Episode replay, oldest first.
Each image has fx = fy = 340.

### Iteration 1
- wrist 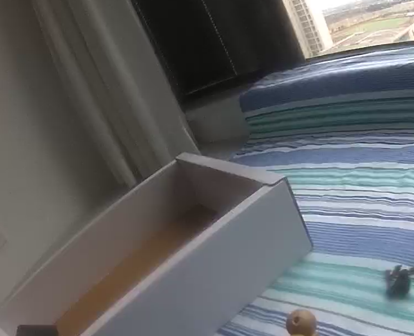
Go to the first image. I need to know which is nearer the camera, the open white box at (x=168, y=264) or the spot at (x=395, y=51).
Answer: The open white box at (x=168, y=264), by the look of it.
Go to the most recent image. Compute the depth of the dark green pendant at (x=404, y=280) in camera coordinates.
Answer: Close to 10.6 inches.

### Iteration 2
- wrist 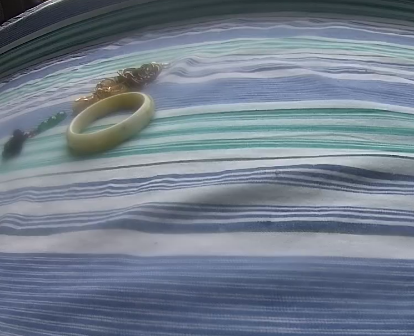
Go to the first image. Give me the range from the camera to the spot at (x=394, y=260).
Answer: Around 11.9 inches.
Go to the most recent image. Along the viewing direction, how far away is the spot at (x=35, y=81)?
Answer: It's 19.7 inches away.

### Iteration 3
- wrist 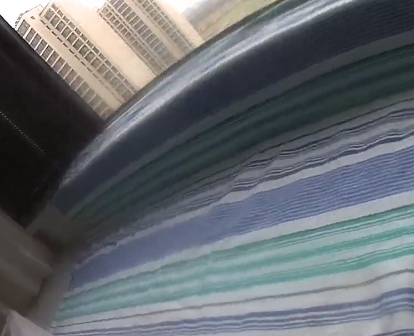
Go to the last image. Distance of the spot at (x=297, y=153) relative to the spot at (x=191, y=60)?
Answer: Roughly 10.9 inches in a straight line.
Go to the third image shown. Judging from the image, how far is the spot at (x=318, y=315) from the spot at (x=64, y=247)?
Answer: Best guess: 29.1 inches.
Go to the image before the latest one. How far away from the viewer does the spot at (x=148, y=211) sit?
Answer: That's 7.4 inches.
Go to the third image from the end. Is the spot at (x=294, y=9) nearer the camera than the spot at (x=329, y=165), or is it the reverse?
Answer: The spot at (x=329, y=165), by the look of it.
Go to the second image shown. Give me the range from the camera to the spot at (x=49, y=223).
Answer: About 7.9 inches.
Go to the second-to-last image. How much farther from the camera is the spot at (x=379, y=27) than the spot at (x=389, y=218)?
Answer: The spot at (x=379, y=27) is farther by 11.8 inches.
